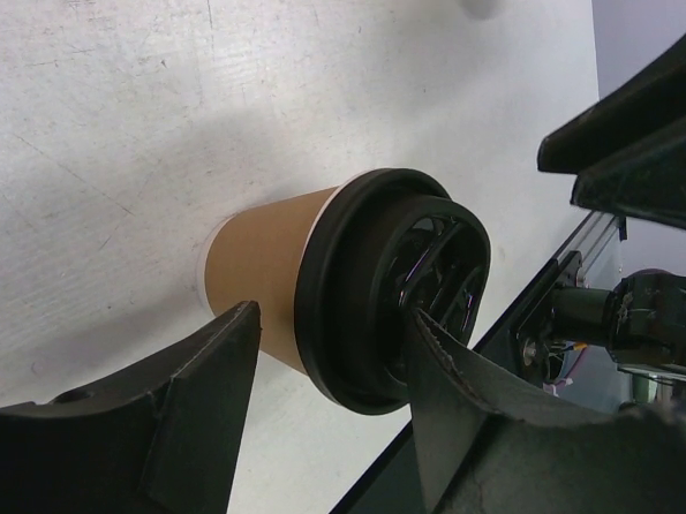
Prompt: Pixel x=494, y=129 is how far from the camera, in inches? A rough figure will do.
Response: 16 inches

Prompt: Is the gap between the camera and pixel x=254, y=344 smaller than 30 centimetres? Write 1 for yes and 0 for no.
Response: 1

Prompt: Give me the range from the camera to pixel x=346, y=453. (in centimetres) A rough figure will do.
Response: 29 centimetres

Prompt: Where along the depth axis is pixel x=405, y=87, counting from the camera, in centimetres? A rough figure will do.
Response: 31 centimetres

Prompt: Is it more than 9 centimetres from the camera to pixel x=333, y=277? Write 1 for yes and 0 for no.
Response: 1

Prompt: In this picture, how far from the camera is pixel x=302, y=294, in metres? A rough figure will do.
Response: 0.14 metres

